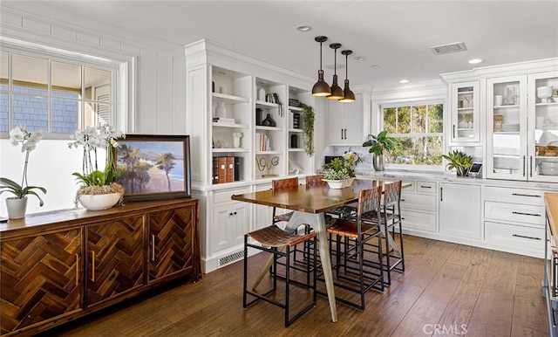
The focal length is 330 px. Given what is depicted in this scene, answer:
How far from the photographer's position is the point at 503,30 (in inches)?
122

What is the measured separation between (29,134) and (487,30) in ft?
13.0

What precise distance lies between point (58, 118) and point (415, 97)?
5068 mm

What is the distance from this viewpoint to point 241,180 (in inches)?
168

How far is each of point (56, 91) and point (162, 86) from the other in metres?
0.98

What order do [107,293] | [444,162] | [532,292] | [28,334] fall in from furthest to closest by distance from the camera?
1. [444,162]
2. [532,292]
3. [107,293]
4. [28,334]

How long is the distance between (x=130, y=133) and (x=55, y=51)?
2.96 feet

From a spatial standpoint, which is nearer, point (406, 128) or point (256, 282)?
point (256, 282)

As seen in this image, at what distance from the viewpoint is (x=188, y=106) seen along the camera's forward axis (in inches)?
148

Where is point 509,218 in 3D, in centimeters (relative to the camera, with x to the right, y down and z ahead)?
(297, 65, 427)

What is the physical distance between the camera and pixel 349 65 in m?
4.39

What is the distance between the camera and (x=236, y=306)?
2.85m

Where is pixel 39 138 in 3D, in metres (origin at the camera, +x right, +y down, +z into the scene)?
(-1.75, -0.22, 2.43)

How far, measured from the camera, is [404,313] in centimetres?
271

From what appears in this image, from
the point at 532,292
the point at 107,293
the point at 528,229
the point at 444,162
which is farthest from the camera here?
the point at 444,162

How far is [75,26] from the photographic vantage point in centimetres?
285

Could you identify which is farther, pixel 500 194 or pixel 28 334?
pixel 500 194

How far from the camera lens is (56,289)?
234 cm

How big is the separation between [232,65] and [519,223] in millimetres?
4069

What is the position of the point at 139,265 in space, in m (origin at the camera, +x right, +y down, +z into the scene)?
(-1.20, 0.84, 2.85)

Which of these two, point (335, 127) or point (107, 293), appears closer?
point (107, 293)

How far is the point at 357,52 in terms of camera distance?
3.84 meters

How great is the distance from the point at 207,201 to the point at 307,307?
1.56 metres
